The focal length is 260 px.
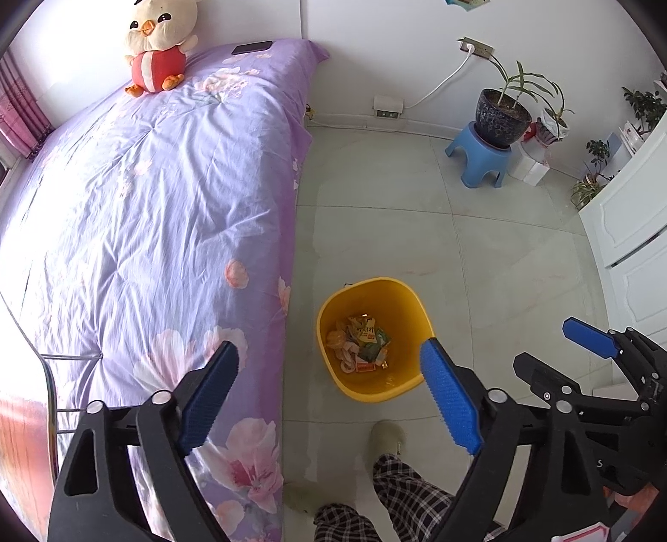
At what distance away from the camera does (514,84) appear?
0.66 m

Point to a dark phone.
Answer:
(252, 48)

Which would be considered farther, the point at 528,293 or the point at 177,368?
the point at 528,293

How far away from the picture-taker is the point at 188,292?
0.37 metres

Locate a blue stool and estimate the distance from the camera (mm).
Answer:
(479, 154), 944 mm

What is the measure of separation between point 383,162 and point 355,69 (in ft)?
1.52

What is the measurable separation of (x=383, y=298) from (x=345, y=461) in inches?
21.83

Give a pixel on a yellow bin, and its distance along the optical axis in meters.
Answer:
(398, 388), 0.424 meters

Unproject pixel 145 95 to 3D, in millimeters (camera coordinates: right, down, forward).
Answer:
(-768, -725, 678)

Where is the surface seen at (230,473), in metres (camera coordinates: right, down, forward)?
(-0.152, 0.300, 0.278)

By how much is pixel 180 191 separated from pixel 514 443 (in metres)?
0.58

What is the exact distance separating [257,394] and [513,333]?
37.51 inches

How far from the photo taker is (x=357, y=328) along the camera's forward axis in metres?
0.64

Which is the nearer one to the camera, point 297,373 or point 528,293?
point 297,373

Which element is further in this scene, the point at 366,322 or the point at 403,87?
the point at 403,87

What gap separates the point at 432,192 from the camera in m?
1.06

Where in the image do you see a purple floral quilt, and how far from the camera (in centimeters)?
(152, 214), 44.2 centimeters

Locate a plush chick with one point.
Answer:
[159, 44]

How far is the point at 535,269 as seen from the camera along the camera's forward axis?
93.4cm

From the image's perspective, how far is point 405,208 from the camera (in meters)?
1.02

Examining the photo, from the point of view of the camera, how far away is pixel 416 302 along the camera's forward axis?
49.1 centimetres

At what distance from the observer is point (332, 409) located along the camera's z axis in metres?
0.74

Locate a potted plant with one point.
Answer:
[504, 116]
